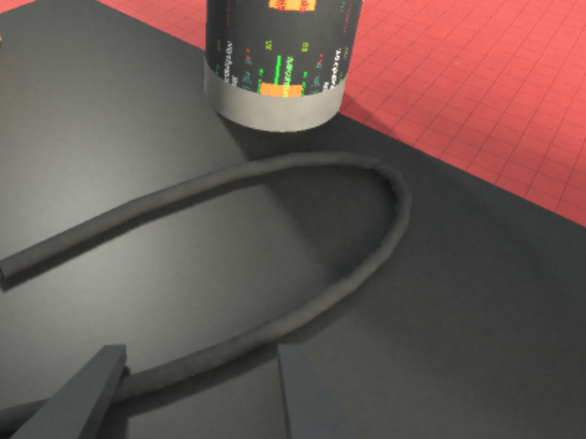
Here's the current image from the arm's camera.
Tell me how far into the scene pixel <275, 74> sits, measured from the camera. In cm, please. Round it. Pixel <275, 74> sits about 20 centimetres away.
Give me the depth of pixel <447, 356>. In cm, please. Round it. 16 centimetres.
I'd like to know how much farther pixel <510, 100> is than pixel <417, 159> from where the camera is. In cm, please. Round it. Around 4 centimetres, I think.
